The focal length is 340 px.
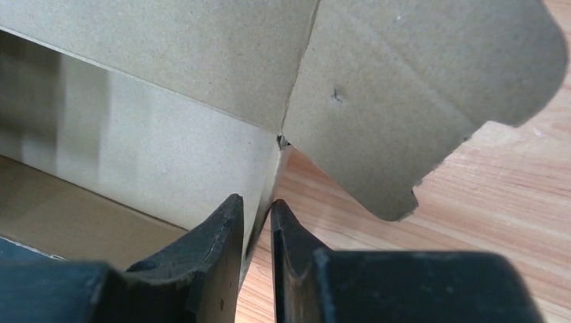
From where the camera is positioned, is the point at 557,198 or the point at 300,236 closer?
the point at 300,236

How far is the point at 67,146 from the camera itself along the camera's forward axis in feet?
0.72

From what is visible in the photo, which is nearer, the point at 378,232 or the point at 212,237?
the point at 212,237

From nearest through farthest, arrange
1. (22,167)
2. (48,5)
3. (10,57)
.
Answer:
(48,5)
(10,57)
(22,167)

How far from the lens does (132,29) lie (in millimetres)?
121

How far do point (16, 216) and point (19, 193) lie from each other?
0.73 inches

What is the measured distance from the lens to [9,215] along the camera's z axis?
0.674 feet

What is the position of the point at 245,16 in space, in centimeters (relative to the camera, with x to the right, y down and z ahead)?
(-1.3, -4.7, 10.9)

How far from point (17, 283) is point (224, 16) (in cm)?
9.9

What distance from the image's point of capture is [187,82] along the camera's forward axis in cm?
12.4

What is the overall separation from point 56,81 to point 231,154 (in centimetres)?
12.3

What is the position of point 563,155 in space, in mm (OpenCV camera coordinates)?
(108, -2, 135)

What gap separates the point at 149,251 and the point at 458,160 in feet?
0.57

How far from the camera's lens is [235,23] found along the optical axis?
11.0 centimetres

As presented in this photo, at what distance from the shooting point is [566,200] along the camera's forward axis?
13.9 centimetres

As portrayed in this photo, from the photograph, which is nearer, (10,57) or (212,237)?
(212,237)

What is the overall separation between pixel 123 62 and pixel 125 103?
2.96 inches

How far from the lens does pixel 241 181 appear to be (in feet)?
0.62

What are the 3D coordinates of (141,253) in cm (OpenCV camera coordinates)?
(-8.7, 5.6, 19.9)

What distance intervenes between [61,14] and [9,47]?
102 mm

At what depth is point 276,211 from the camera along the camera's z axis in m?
0.12

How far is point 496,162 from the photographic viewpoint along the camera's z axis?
0.14 metres

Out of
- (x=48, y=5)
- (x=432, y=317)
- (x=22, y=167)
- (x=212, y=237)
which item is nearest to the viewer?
(x=432, y=317)
